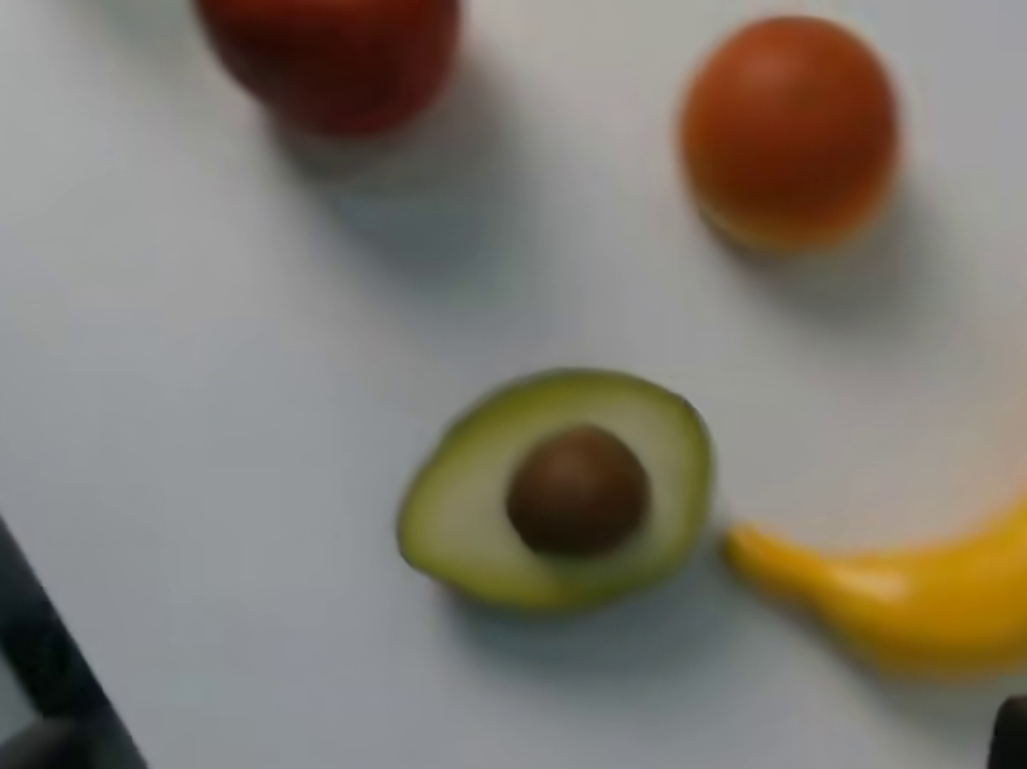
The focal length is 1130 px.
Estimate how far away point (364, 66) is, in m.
0.318
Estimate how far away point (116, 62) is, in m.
0.372
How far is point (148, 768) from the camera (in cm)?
34.4
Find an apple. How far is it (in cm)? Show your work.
Location: (334, 47)
Opposite edges: (222, 63), (450, 63)
Span in pixels = 450 − 222 = 228 px
Actual span ≈ 6.5 cm
Depth = focal length × actual span / span in pixels = 1130 × 6.5 / 228 = 32.2 cm
